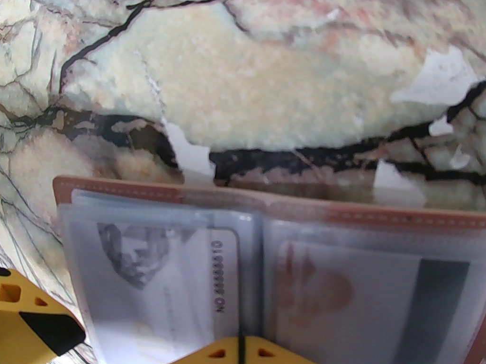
Give the fingertip-relative position of the marble, gripper frame.
Options: 0.3 inches right, 3.1 inches down, 1.3 inches forward | 0.3 inches right, 3.1 inches up, 1.3 inches forward
Answer: 0.3 inches right, 3.1 inches up, 1.3 inches forward
Along the gripper's forward direction, how far do the fingertips have left to the white credit card at pixel x=158, y=290?
Answer: 0.4 inches
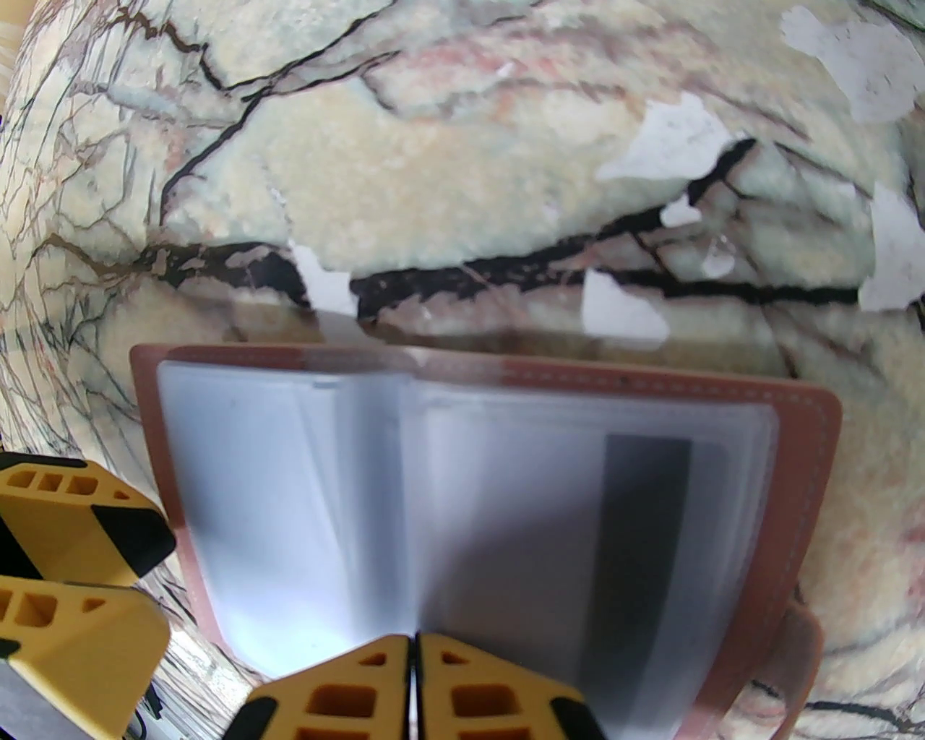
Give the fingertip-relative position of the marble at pixel x=695, y=183, gripper frame.
Options: 1.7 inches left, 3.3 inches down, 0.6 inches forward | 1.7 inches left, 3.3 inches up, 0.6 inches forward | 1.7 inches right, 3.3 inches down, 0.6 inches forward | 1.7 inches right, 3.3 inches up, 0.6 inches forward
Answer: 1.7 inches right, 3.3 inches up, 0.6 inches forward
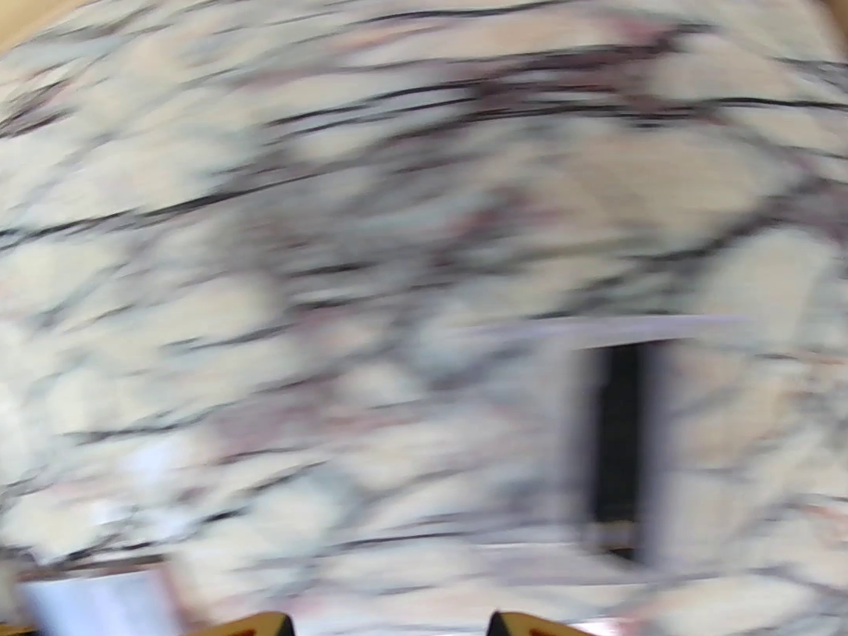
Give the fingertip-relative position of the marble, gripper frame.
Options: 3.4 inches right, 1.0 inches down, 8.7 inches forward | 3.4 inches left, 1.0 inches up, 8.7 inches forward | 3.4 inches right, 1.0 inches up, 8.7 inches forward | 3.4 inches left, 1.0 inches down, 8.7 inches forward
Answer: 3.4 inches left, 1.0 inches up, 8.7 inches forward
